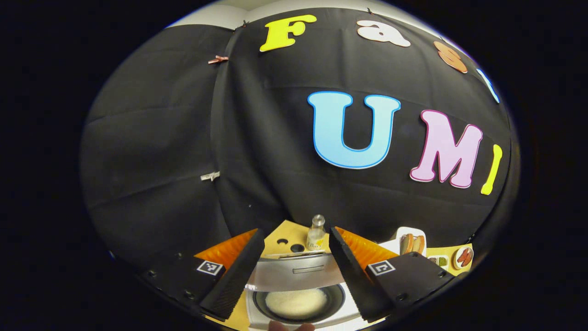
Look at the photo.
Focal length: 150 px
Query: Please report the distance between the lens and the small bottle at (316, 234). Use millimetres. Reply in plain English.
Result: I'd say 450 mm.
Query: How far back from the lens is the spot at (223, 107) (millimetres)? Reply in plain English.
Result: The camera is 630 mm from the spot at (223, 107).
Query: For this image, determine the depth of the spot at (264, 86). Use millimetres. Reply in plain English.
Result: Roughly 534 mm from the viewpoint.
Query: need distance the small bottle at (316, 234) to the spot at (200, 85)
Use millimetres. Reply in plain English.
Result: It comes to 915 mm.
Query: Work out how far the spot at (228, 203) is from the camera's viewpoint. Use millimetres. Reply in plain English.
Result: Looks like 787 mm.
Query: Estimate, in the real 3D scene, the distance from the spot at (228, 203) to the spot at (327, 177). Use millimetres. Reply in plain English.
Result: 606 mm or so.
